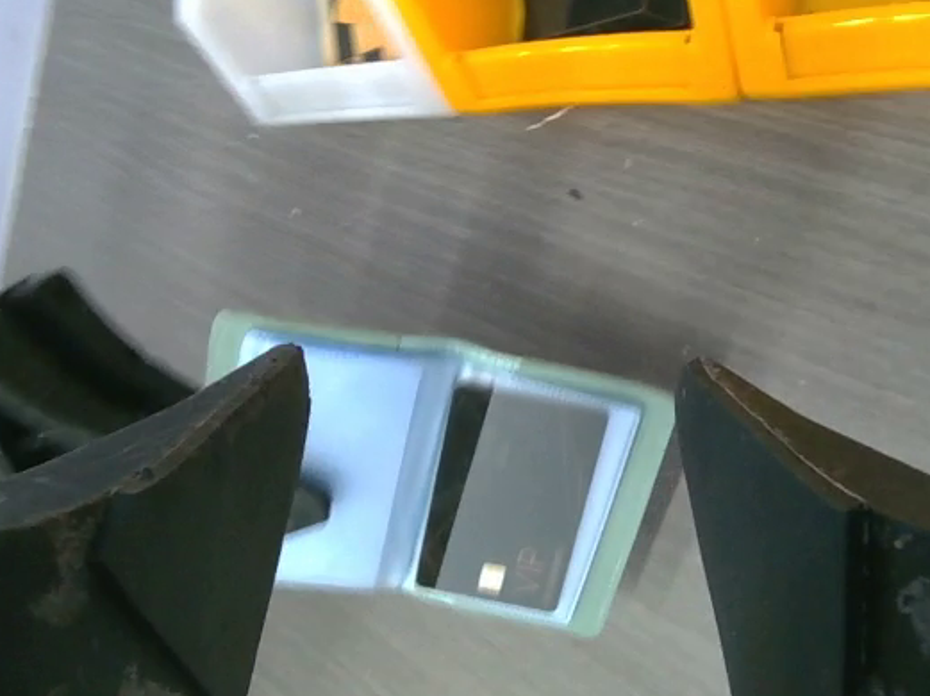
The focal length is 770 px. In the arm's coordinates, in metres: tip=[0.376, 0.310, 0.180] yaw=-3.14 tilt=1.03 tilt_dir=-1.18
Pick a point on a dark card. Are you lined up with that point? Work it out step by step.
Dark card: pixel (520, 454)
Spot straight below the gripper: (733, 339)
Offset right in the image ≈ -0.051 m
Offset up in the image ≈ -0.038 m
Image right, in the arm's axes = (cos(yaw), sin(yaw)) = (cos(-3.14), sin(-3.14)) = (-1.000, -0.002)
Image up, in the arm's axes = (-sin(yaw), cos(yaw)) = (0.002, -1.000)
Move = offset right × image right + offset up × image up = -0.051 × (-1.000, -0.002) + (-0.038) × (0.002, -1.000) = (0.051, 0.038) m
Target = tip + move = (0.376, 0.310) + (0.051, 0.038) = (0.427, 0.348) m
Length of the move = √(0.051² + 0.038²) = 0.064 m
Lined up (within 0.02 m)? 0.064 ≥ 0.02, so no
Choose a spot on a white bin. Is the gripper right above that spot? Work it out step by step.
White bin: pixel (252, 20)
Spot straight below the gripper: (733, 339)
Offset right in the image ≈ -0.212 m
Offset up in the image ≈ 0.146 m
Image right, in the arm's axes = (cos(yaw), sin(yaw)) = (cos(-3.14), sin(-3.14)) = (-1.000, -0.002)
Image up, in the arm's axes = (-sin(yaw), cos(yaw)) = (0.002, -1.000)
Move = offset right × image right + offset up × image up = -0.212 × (-1.000, -0.002) + 0.146 × (0.002, -1.000) = (0.212, -0.146) m
Target = tip + move = (0.376, 0.310) + (0.212, -0.146) = (0.588, 0.164) m
Length of the move = √(0.212² + (-0.146)²) = 0.257 m
Lined up (within 0.02 m)? 0.257 ≥ 0.02, so no
